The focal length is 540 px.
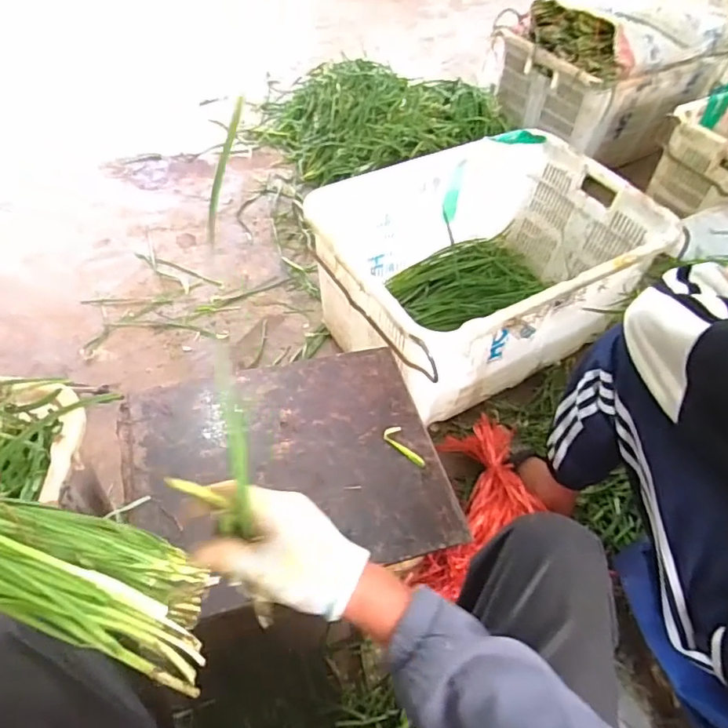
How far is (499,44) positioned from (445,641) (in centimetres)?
175.1

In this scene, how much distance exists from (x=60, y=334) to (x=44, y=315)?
8.9cm

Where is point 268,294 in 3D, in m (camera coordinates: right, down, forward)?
(-0.252, -0.184, 1.417)

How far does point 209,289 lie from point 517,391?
825 millimetres

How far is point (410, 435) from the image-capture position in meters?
0.860

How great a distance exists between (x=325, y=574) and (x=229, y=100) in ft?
6.925

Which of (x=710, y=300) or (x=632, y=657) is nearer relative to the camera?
(x=710, y=300)

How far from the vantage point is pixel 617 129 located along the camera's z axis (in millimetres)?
1608

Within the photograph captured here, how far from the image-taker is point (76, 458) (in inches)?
27.51

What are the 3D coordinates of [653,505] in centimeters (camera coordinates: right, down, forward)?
(38.5, 18.8, 71.1)

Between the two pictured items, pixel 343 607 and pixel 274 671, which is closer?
pixel 343 607

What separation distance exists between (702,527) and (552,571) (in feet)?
0.814

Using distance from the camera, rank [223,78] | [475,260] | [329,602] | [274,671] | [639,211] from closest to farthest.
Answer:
[329,602] < [274,671] < [639,211] < [475,260] < [223,78]

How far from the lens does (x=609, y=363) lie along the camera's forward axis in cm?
70.2

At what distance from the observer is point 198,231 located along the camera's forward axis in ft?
5.123

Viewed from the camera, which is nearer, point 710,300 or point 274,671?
point 710,300

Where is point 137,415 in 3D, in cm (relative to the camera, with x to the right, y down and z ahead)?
(-35.4, 8.0, 83.6)

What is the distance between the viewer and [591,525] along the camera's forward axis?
3.440ft

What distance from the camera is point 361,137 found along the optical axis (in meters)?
1.664

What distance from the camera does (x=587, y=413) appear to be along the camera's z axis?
0.745 metres

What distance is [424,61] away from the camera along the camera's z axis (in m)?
2.358

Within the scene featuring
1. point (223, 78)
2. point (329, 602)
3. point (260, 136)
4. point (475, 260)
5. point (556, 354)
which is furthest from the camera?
point (223, 78)

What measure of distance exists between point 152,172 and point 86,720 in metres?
1.623
